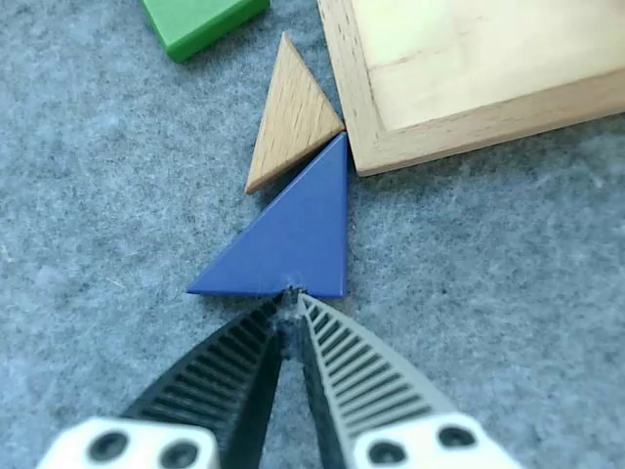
Question: How far back from the lens is the blue triangle at (289,239) in metres? Use a full sentence.
Answer: In camera coordinates, the blue triangle at (289,239) has a depth of 0.122 m.

Question: distance camera the small wooden triangle at (293,112)
Measure in metres. Use a full sentence.
Answer: From the viewpoint of this photo, the small wooden triangle at (293,112) is 0.125 m away.

Question: Depth reading at the spot at (29,89) in metres? Use a full sentence.
Answer: The depth of the spot at (29,89) is 0.148 m.

Question: In this picture, how far from the camera is the spot at (596,144) in metres? Use a full sentence.
Answer: The spot at (596,144) appears at a camera distance of 0.119 m.

Question: How far into the scene is the spot at (516,344), counting from the camera in metres? Use a full sentence.
Answer: The depth at the spot at (516,344) is 0.121 m.

